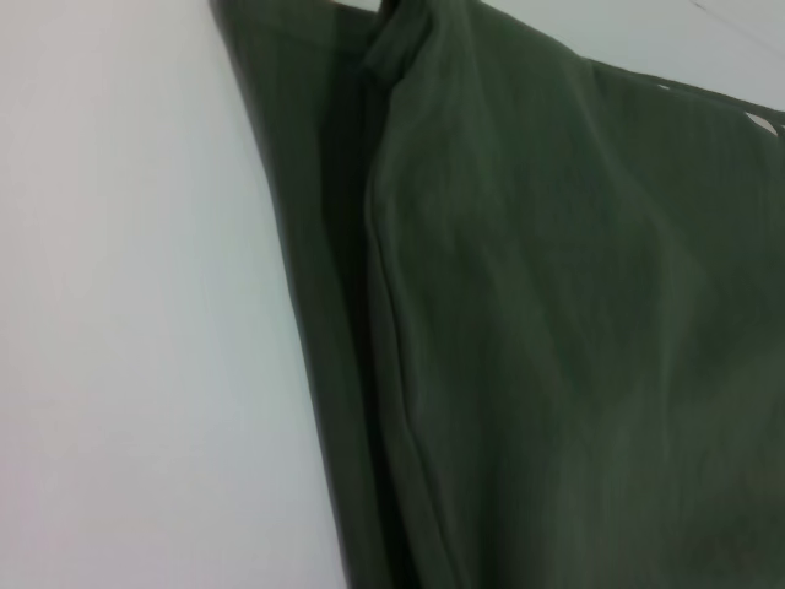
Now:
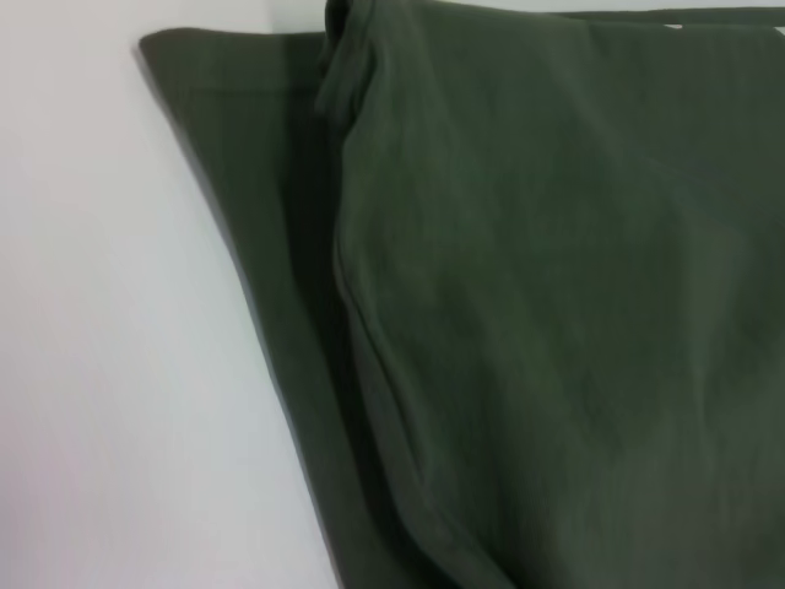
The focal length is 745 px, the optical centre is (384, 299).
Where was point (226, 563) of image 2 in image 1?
[235, 448]
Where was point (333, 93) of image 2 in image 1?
[384, 52]
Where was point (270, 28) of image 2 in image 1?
out of view
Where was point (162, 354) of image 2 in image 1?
[199, 247]
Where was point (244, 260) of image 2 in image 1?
[282, 184]
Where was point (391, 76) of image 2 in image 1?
[442, 45]
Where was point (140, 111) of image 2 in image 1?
[204, 32]
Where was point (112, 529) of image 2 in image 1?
[135, 392]
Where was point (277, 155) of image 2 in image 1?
[321, 101]
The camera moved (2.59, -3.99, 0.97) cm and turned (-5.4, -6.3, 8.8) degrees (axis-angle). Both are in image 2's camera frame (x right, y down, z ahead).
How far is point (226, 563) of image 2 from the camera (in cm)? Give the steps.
Same point in image 1: (235, 448)
Lens distortion: small
Without the rotation = (235, 448) rotated by (5.4, 6.3, -8.8) degrees = (338, 389)
Shift in y = 389 - 563 = -174 px
Pixels from centre = 389 - 299 = 90 px
Depth = (focal length * move down - pixels from centre * move ahead) / shift = (745 * (-3.99) - 90 * 0.97) / (-174) = (-2972.55 - 87.3) / (-174) = -3059.85 / (-174) = 17.6 cm
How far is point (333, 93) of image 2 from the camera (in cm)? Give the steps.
Same point in image 1: (384, 52)
Lens distortion: small
Without the rotation = (384, 52) rotated by (5.4, 6.3, -8.8) degrees = (422, -33)
Shift in y = -33 - 93 = -126 px
Pixels from centre = -33 - 299 = -332 px
Depth = (focal length * move down - pixels from centre * move ahead) / shift = (745 * (-3.99) - (-332) * 0.97) / (-126) = (-2972.55 - (-322.04)) / (-126) = -2650.51 / (-126) = 21.0 cm
